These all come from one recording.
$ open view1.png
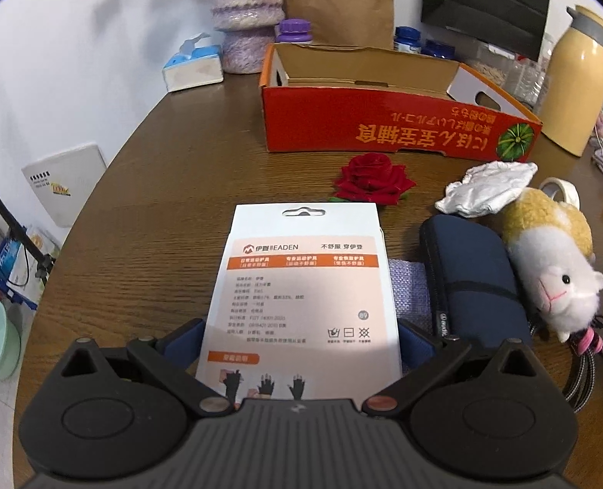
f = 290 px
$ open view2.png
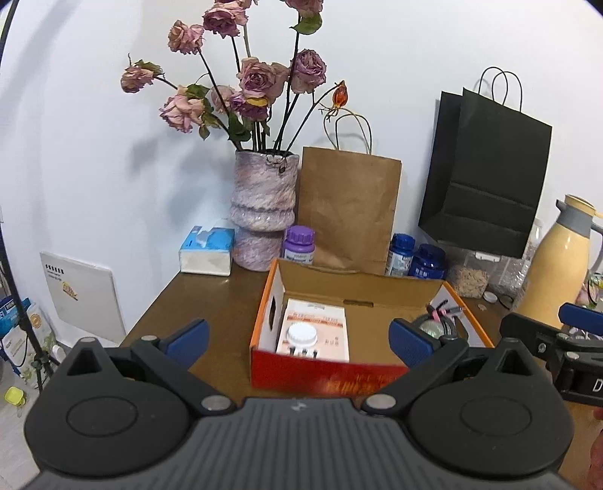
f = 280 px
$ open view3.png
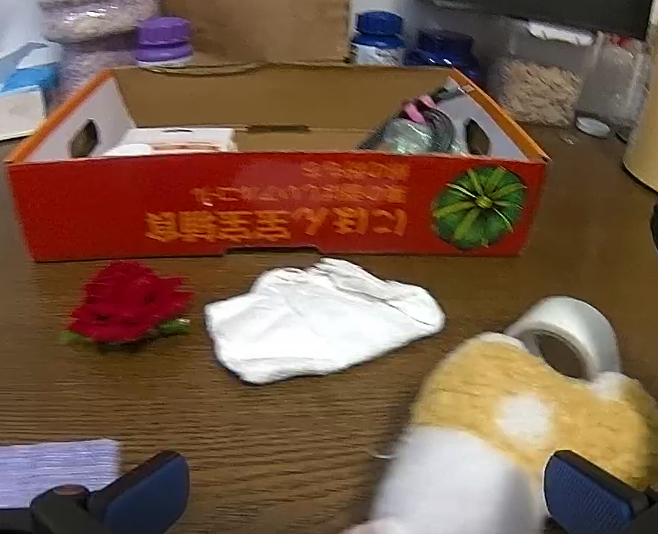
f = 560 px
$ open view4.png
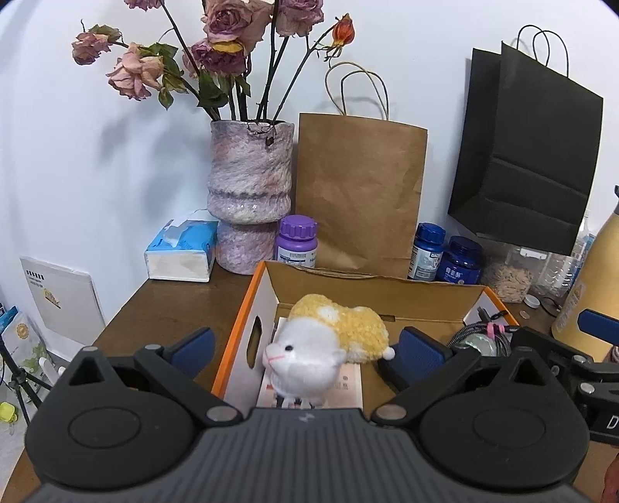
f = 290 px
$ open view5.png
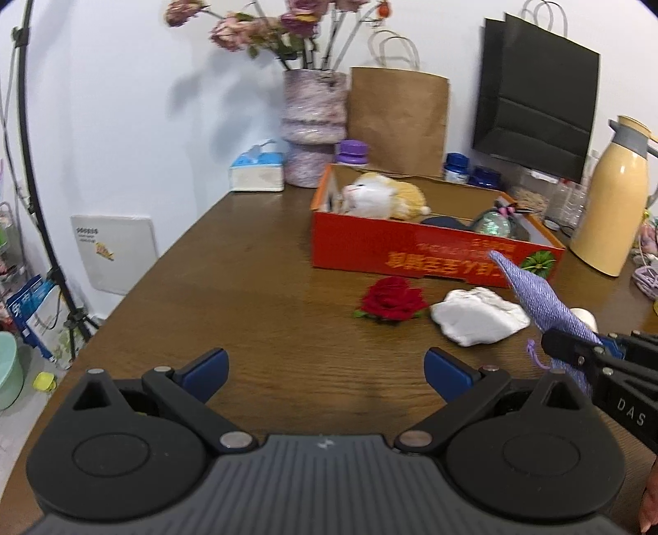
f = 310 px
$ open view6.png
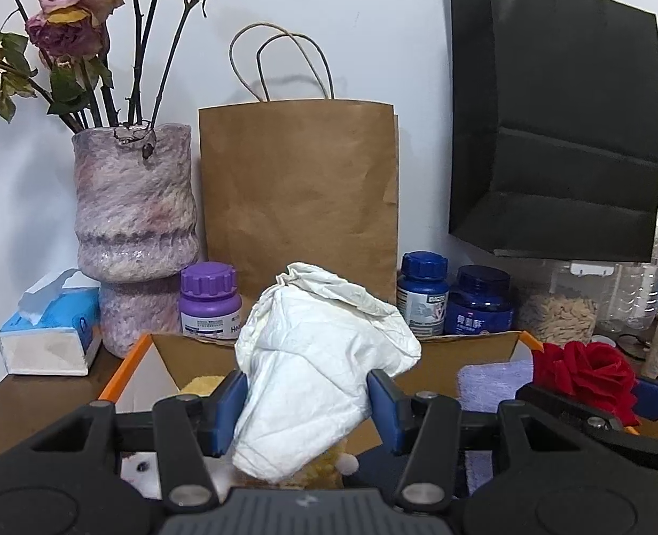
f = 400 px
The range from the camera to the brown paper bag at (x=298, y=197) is 15.1 inches.
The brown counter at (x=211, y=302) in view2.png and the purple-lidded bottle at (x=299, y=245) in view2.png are 7.6 inches apart.
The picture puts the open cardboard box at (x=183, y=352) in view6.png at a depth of 11.7 inches.
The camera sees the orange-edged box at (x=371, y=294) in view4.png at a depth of 14.9 inches.
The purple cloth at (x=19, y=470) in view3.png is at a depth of 7.7 inches.
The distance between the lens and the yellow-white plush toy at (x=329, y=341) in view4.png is 8.7 inches.
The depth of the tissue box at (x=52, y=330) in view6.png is 12.4 inches.
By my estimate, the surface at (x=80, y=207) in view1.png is 31.4 inches from the camera.
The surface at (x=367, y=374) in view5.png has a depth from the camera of 9.2 inches.
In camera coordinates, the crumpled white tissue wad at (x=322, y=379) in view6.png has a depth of 5.2 inches.
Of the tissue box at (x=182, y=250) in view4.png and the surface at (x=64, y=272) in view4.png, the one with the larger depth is the surface at (x=64, y=272) in view4.png.
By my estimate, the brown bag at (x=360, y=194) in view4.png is 16.7 inches from the camera.
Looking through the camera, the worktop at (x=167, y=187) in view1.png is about 9.5 inches away.
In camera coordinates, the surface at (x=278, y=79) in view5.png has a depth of 22.8 inches.
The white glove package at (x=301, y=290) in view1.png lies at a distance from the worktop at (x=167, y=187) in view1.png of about 7.0 inches.
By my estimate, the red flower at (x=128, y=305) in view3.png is 9.9 inches from the camera.
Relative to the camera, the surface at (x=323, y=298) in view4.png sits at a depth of 10.9 inches.
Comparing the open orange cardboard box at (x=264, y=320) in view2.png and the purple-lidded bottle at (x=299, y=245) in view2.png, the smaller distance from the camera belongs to the open orange cardboard box.
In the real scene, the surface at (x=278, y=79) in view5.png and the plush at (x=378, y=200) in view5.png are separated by 17.8 inches, point to point.
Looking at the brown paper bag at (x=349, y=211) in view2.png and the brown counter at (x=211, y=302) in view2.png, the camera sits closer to the brown counter.
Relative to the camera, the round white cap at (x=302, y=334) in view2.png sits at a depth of 14.1 inches.
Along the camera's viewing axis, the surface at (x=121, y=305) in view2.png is 31.4 inches out.
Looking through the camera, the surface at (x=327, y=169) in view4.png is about 16.7 inches away.
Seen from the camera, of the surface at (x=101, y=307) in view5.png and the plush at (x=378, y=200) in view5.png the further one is the surface at (x=101, y=307) in view5.png.
